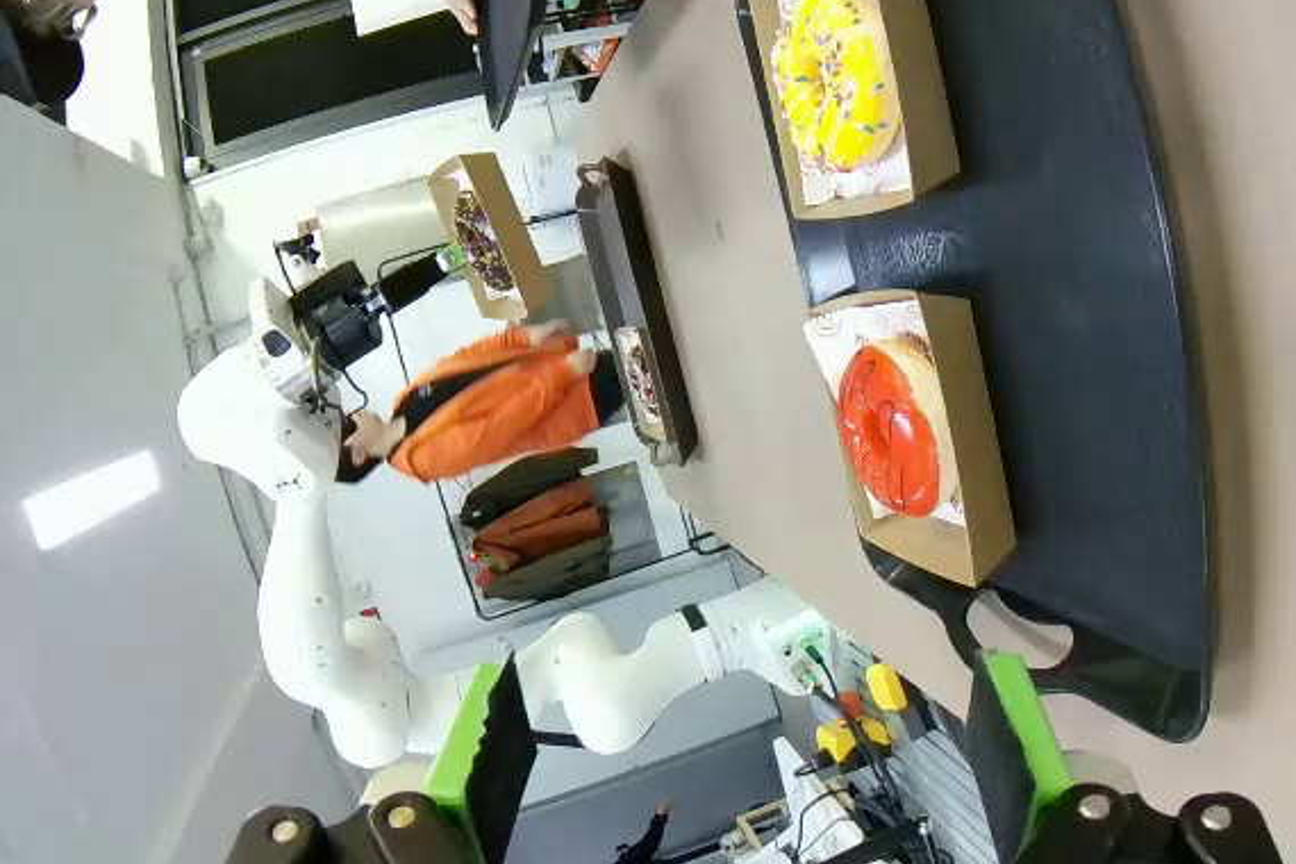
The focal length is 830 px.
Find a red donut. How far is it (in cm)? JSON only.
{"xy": [892, 405], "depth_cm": 41.1}
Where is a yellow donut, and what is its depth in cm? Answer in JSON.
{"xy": [831, 57], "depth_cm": 36.0}
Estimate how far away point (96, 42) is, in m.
2.936
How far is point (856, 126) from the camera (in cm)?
35.6
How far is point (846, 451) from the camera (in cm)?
48.6
